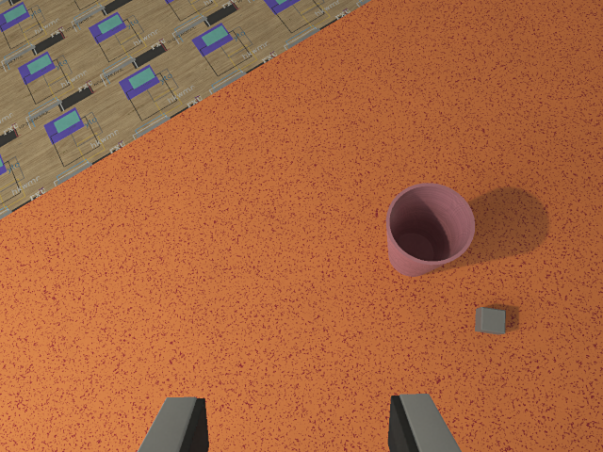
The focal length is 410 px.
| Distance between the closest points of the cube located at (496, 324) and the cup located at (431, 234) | 5.9 cm |
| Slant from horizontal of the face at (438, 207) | 84 deg |
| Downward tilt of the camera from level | 71 deg |
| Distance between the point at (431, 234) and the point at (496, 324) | 11.1 cm |
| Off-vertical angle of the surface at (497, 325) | 90 deg |
